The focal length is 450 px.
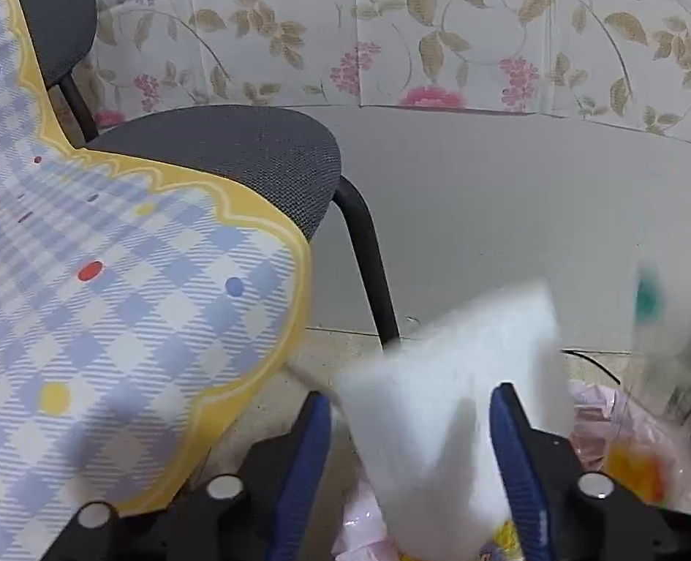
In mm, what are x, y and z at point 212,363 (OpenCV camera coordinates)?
(-63, 38, 201)

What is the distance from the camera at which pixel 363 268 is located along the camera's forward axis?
0.360 metres

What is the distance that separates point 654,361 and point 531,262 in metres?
0.328

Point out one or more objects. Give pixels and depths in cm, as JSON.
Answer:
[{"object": "checked cloth", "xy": [45, 356], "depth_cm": 16.8}, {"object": "grey chair", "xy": [221, 159], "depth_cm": 28.9}, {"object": "white foam block", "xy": [458, 422], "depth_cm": 12.5}, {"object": "wrapper", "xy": [674, 378], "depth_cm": 62.0}]

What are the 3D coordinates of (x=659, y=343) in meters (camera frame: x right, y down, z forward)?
(0.539, 0.108, 0.637)

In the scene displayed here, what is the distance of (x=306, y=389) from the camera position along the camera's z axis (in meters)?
0.718

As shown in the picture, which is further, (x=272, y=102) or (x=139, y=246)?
(x=272, y=102)

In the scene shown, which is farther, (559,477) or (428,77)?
(428,77)

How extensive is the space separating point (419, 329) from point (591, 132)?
16.74 inches

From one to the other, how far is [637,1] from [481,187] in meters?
0.312

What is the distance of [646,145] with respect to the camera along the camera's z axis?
0.448m

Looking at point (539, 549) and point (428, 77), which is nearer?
point (539, 549)

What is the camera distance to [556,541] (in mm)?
60

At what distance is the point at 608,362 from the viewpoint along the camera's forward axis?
67.0cm

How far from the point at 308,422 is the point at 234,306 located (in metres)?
0.119

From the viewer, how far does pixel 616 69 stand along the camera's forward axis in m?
0.404

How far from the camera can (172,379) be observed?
185 mm

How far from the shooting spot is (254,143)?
0.304 metres
